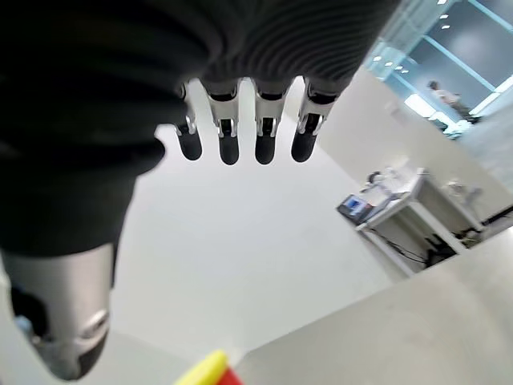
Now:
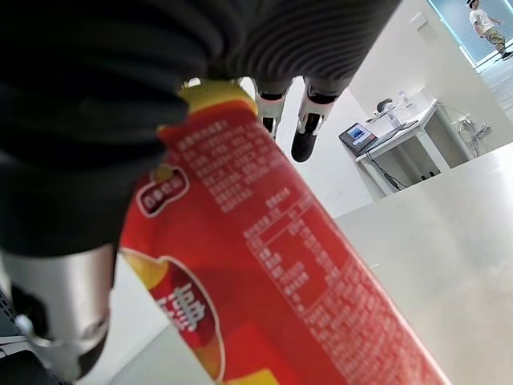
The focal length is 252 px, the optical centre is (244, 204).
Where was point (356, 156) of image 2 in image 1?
[356, 224]
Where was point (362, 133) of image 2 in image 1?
[358, 203]
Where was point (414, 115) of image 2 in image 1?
[404, 184]
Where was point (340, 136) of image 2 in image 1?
[337, 209]
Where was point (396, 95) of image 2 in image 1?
[383, 169]
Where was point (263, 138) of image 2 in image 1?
moved
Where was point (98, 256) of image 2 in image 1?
on the gripper
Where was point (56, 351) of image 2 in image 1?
on the gripper
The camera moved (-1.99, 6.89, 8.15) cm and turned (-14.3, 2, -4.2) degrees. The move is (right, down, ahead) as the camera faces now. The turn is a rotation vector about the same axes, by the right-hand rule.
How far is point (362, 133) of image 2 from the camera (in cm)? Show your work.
Same point in image 1: (358, 203)
Lens distortion: small
With the camera's turn undone = (358, 203) rotated by (14.3, -2, 4.2) degrees = (353, 148)
Parallax in y = 148 - 133 = 15 px
Pixels from centre = 148 - 204 = -56 px
Depth = (focal length * move down - pixels from centre * move ahead) / parallax = (252 * 6.89 - (-56) * 8.15) / 15 = (1736.28 - (-456.4)) / 15 = 2192.68 / 15 = 146.2 cm
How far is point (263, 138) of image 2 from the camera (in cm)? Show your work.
Same point in image 1: it moved, so can't triangulate
Depth by eye ~ 8.0 cm
